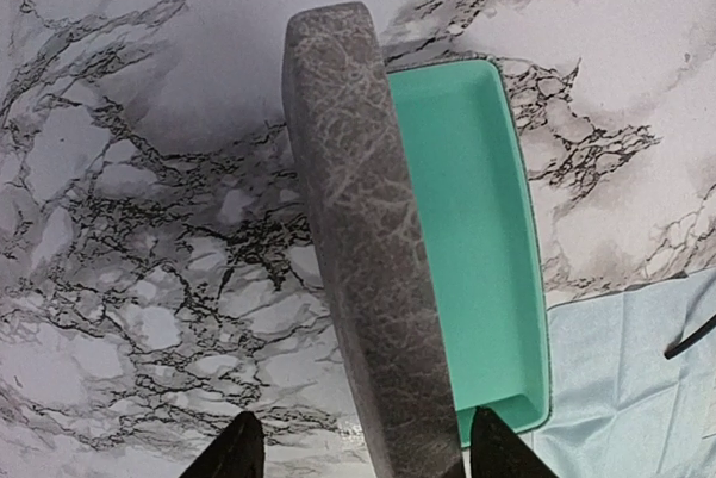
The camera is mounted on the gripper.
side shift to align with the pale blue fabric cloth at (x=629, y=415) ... right by 6 inches
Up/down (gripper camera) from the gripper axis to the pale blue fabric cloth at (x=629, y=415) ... down
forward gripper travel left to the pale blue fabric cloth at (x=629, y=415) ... 2 inches
